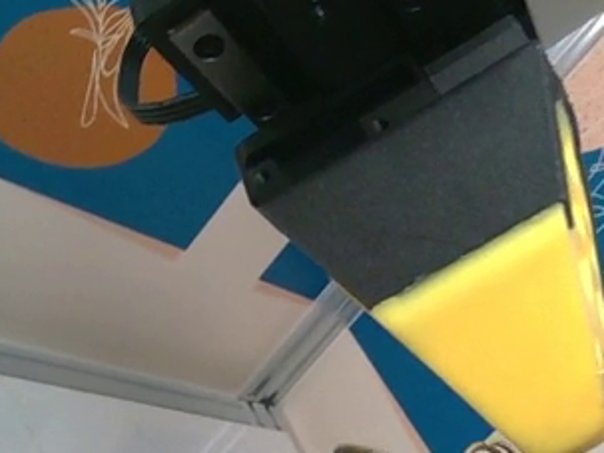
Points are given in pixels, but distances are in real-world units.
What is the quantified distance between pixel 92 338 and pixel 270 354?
23.8 centimetres

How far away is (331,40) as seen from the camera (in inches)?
5.82

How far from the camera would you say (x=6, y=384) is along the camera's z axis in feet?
2.389

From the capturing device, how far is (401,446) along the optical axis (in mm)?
894

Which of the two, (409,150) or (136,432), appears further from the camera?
(136,432)

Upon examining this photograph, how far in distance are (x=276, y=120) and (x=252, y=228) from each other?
0.738 metres

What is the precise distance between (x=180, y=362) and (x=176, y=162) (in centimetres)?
28.5

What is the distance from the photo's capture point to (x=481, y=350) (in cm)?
12.3

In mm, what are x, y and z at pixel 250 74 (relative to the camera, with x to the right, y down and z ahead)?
(-10, -29, 157)

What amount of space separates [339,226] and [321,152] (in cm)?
2.2

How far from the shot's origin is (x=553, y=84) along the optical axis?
0.137 m

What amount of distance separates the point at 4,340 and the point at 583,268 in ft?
2.662

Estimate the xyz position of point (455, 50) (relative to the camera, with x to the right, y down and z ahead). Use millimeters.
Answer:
(29, -34, 149)

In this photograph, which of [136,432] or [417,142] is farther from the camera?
[136,432]

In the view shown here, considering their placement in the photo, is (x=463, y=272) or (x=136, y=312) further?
(x=136, y=312)

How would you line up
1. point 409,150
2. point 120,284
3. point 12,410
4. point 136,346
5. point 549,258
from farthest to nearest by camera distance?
point 136,346 → point 120,284 → point 12,410 → point 409,150 → point 549,258

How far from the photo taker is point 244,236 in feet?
2.947

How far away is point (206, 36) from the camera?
0.151m

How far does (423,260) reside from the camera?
126 millimetres

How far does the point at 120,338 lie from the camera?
0.913 metres

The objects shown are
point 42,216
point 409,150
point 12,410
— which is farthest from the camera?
point 42,216

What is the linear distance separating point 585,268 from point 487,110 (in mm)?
32

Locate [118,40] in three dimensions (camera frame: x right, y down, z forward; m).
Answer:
(-0.153, -0.157, 0.704)
